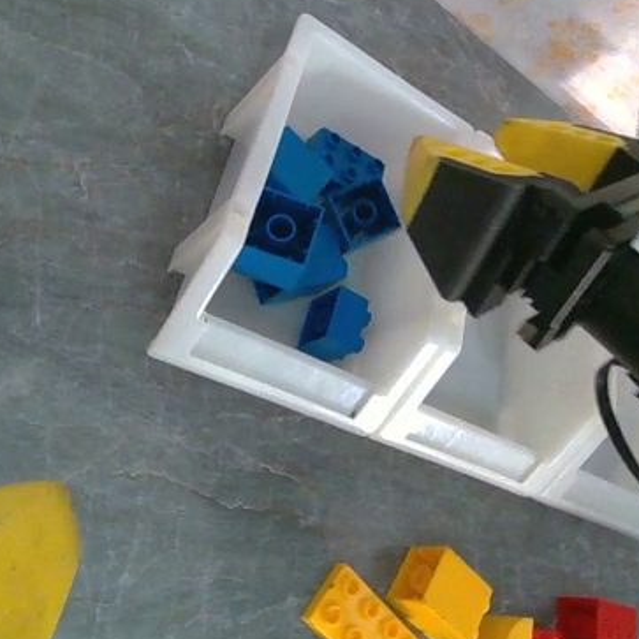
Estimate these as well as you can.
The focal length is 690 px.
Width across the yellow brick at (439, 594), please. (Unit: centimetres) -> 5.0 cm
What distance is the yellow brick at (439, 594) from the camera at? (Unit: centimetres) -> 34.9 cm
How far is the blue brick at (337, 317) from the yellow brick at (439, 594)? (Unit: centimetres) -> 14.9 cm
